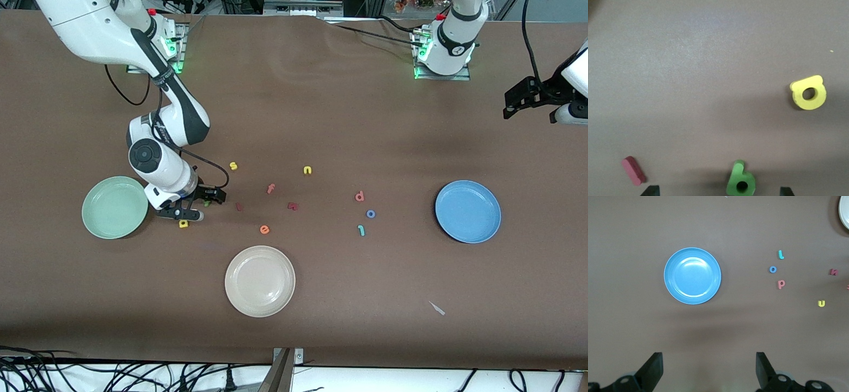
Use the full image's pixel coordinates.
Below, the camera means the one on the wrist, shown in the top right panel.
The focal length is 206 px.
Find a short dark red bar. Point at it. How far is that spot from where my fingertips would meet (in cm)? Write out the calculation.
Where the fingertips would meet: at (721, 192), depth: about 16.4 cm
Short dark red bar: at (633, 170), depth: about 19.0 cm
Ahead = object depth - fingertip depth = 19.0 - 16.4 = 2.6 cm
Right of the fingertips: about -8.4 cm
Down from the fingertips: about -1.0 cm
Distance = sqrt(ahead^2 + right^2 + down^2) = sqrt(2.6^2 + (-8.4)^2 + (-1.0)^2) = 8.8 cm
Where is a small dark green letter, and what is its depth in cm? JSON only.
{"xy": [741, 181], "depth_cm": 18.7}
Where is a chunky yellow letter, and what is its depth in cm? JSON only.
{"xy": [808, 92], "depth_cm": 16.7}
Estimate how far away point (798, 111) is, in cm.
17.2
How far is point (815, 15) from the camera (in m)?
0.157
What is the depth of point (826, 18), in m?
0.157
